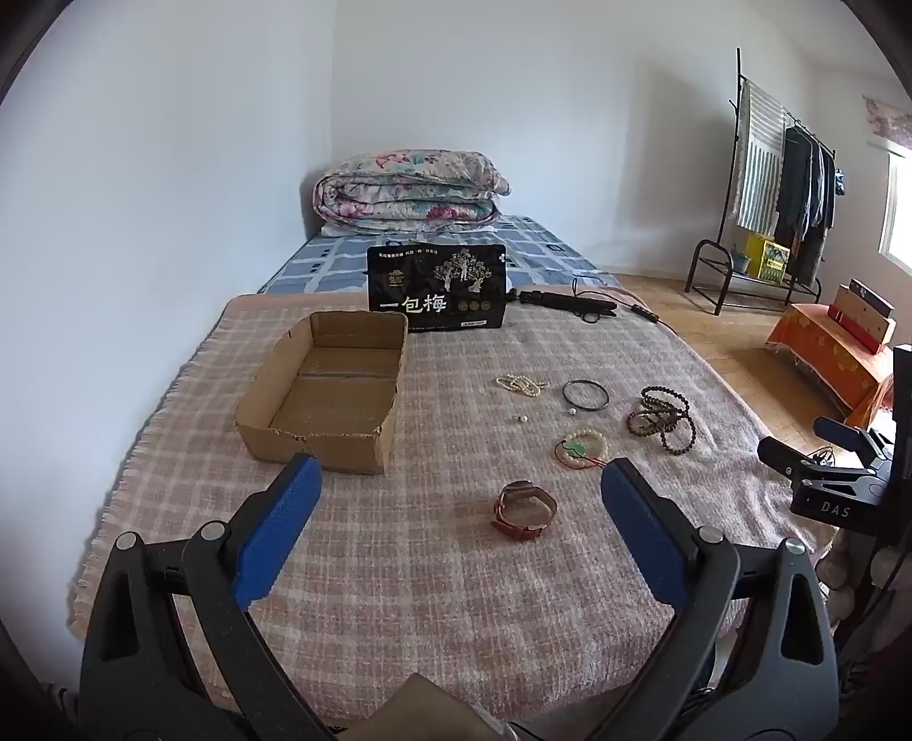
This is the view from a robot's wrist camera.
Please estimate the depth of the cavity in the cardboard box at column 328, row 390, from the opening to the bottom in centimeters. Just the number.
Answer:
5.9
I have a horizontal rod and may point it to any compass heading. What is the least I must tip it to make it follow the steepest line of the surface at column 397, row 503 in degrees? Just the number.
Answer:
0
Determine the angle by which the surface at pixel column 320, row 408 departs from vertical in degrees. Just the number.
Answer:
89
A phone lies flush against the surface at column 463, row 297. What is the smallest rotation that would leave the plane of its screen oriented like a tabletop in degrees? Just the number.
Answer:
73
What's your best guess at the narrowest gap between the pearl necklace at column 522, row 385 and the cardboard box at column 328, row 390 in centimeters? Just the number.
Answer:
13.3
